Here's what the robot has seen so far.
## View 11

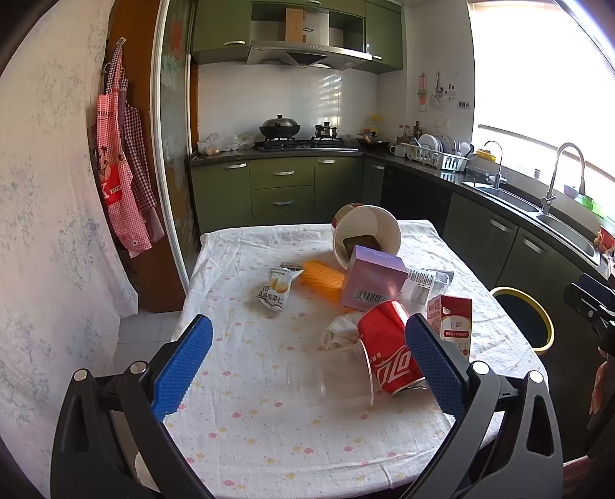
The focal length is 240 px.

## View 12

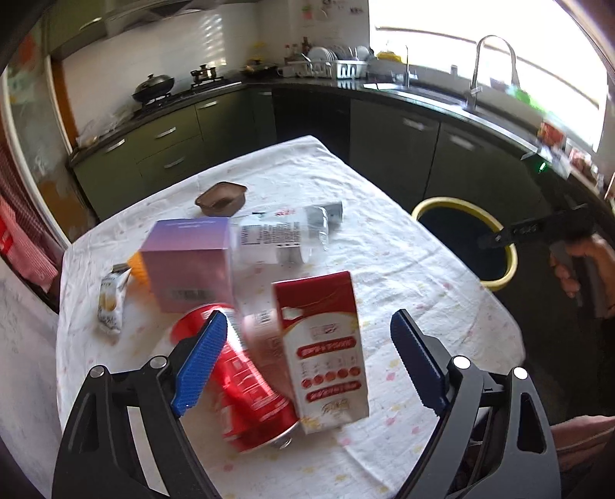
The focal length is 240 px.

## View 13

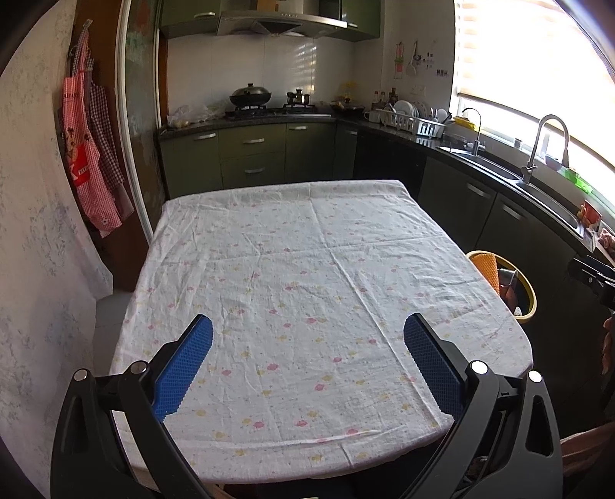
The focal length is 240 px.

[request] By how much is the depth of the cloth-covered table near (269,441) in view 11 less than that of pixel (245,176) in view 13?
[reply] 54.2 in
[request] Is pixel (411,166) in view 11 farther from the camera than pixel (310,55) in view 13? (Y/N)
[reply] N
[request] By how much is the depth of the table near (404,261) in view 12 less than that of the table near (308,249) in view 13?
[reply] 4.6 in
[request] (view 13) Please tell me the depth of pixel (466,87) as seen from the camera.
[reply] 39.8 in
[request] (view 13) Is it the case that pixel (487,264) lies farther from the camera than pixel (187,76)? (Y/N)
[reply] N
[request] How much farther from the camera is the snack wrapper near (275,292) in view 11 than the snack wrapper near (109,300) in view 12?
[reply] 5.9 in
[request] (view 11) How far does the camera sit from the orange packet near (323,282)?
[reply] 15.1 in
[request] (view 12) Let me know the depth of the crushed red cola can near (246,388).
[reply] 4.9 in
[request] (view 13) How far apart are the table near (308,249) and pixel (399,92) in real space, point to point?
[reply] 73.0 in
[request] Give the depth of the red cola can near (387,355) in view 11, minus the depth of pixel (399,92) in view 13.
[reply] -49.1 in
